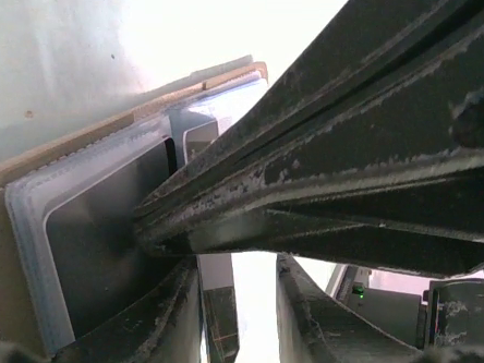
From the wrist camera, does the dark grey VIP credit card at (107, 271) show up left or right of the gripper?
left
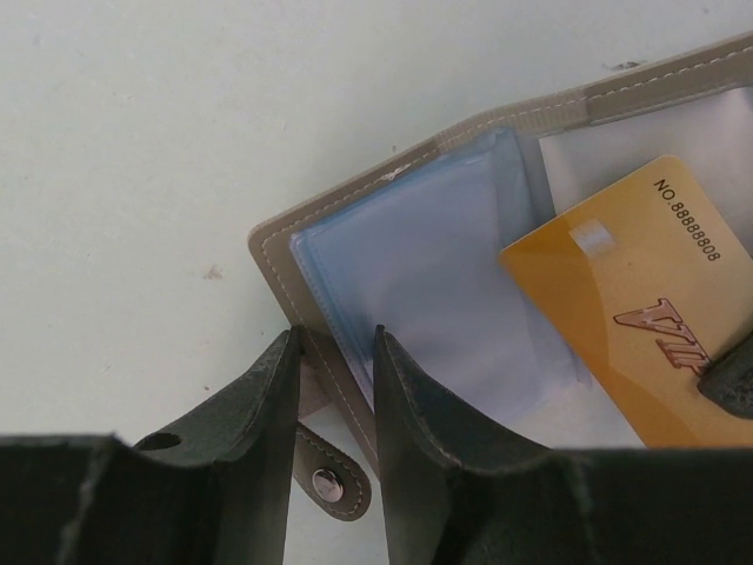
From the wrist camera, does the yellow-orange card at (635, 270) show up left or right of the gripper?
right
